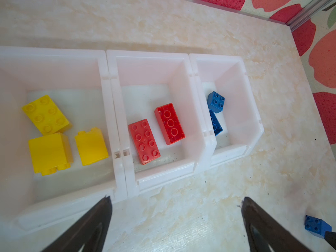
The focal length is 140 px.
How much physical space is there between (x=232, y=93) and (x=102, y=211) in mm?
288

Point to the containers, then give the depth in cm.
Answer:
(108,65), 17.9 cm

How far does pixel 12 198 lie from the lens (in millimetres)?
159

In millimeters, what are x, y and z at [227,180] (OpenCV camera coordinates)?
(125, 106, 291)

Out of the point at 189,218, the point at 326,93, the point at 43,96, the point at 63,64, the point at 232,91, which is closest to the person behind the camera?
the point at 63,64

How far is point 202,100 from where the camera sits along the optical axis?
0.699ft

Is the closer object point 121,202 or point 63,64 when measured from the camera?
point 63,64

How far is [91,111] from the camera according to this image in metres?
0.235

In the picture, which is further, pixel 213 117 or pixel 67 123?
pixel 213 117

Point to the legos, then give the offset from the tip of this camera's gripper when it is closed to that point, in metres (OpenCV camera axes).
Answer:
(144,141), offset (-0.043, -0.026, 0.135)

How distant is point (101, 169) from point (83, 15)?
261 mm

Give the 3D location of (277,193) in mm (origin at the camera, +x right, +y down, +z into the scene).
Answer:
(263, 152, 326)

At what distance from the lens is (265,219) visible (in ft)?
0.229

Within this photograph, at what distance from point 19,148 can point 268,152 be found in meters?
0.463

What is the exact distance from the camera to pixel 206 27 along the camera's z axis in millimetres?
361

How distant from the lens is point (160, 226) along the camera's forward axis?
0.236 metres

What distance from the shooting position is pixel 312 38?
19.58 inches

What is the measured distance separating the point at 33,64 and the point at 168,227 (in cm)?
27.9

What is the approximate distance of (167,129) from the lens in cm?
25.2
